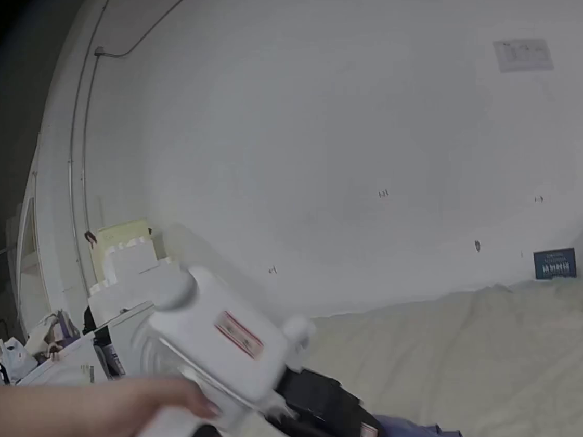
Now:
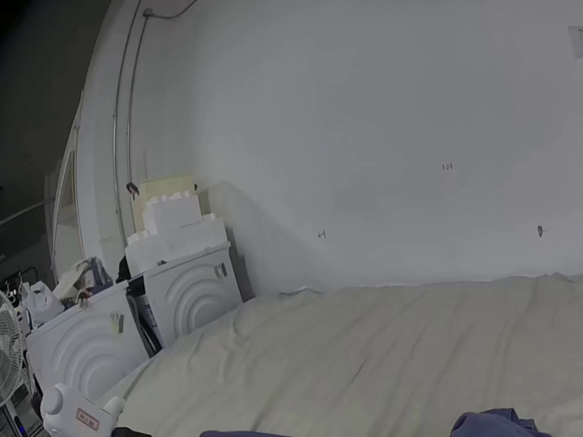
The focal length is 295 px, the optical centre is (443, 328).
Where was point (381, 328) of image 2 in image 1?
[329, 358]
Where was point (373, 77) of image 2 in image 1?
[307, 112]
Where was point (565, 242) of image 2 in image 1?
[502, 253]
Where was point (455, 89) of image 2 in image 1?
[385, 117]
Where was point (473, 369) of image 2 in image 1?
[408, 388]
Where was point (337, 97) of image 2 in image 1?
[276, 134]
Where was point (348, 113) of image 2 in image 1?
[286, 149]
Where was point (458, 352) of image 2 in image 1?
[396, 374]
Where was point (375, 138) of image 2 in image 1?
[313, 172]
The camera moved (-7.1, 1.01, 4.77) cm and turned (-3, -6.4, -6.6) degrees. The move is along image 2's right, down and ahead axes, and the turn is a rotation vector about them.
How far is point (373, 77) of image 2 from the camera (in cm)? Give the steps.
Same point in image 1: (307, 112)
Lens distortion: too large to triangulate
Depth ≈ 92.7 cm
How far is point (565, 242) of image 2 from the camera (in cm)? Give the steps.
Same point in image 1: (502, 253)
Lens distortion: too large to triangulate
Depth ≈ 105.4 cm
